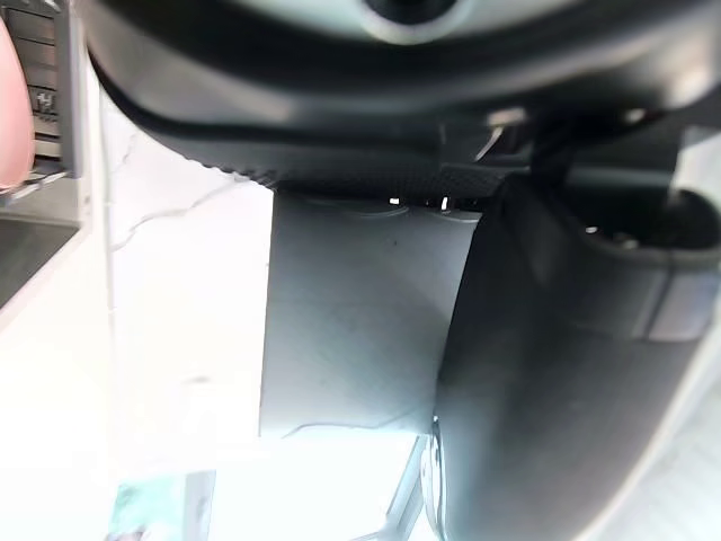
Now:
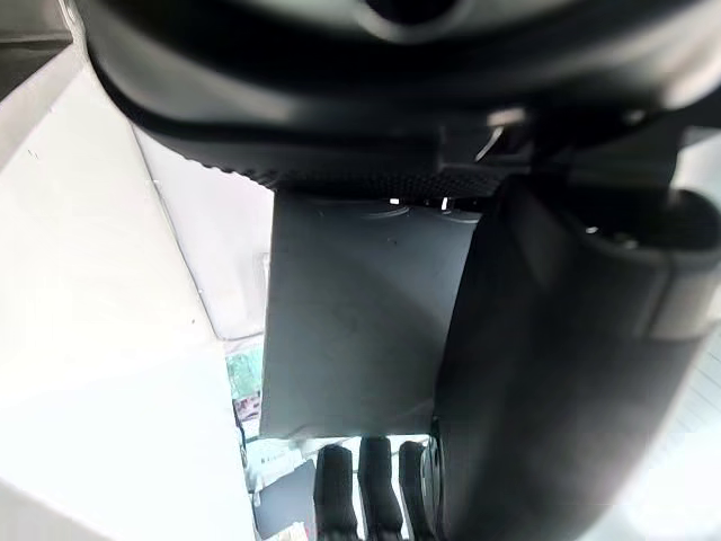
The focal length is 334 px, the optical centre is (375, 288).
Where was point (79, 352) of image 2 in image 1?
out of view
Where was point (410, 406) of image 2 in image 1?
moved
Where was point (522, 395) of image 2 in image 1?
on the gripper
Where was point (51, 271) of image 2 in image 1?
out of view
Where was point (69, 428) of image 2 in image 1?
out of view
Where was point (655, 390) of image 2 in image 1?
on the gripper
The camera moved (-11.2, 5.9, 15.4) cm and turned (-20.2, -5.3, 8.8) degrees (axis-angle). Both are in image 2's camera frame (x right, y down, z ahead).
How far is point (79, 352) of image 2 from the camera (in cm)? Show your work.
In image 1: out of view, so can't triangulate
Depth by eye ≈ 23.7 cm
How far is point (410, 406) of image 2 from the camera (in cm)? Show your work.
In image 1: it moved, so can't triangulate
Depth by eye ≈ 8.9 cm
